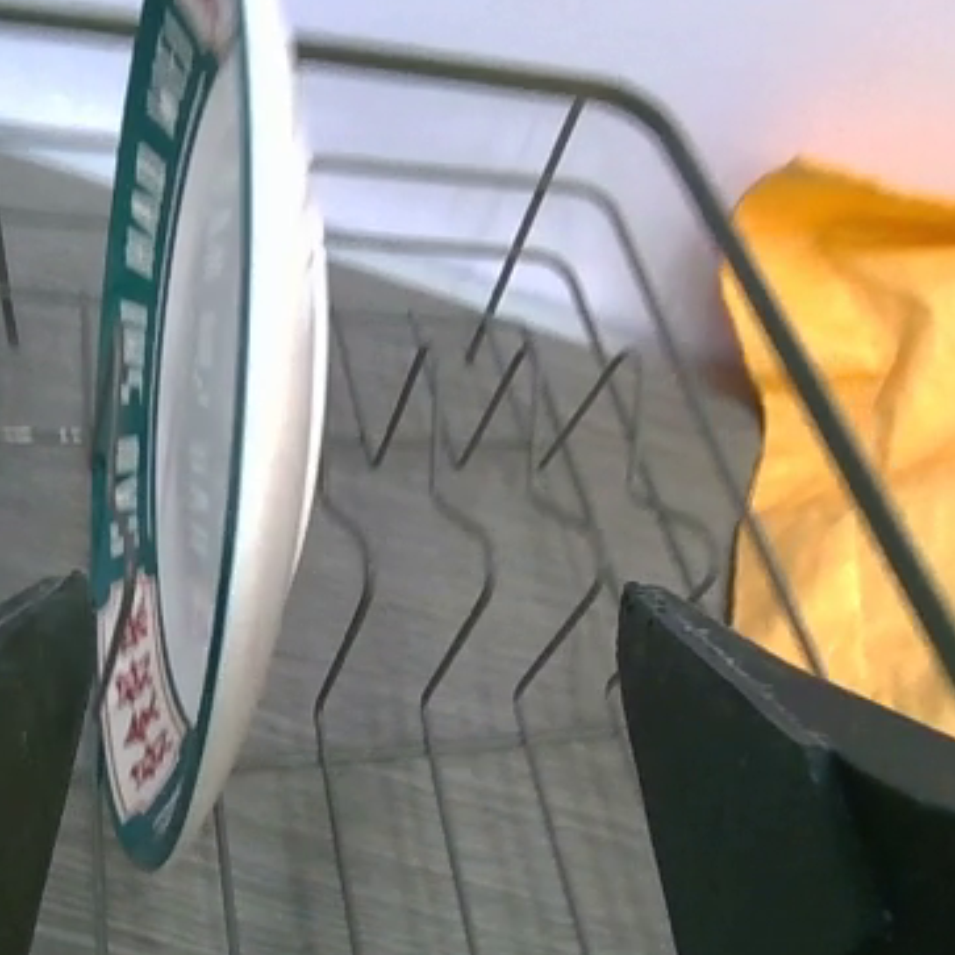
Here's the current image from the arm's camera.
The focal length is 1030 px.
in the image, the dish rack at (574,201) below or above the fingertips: above
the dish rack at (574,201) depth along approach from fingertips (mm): 279
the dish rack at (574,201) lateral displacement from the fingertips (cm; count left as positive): -8.6
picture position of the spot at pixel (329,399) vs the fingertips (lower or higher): higher
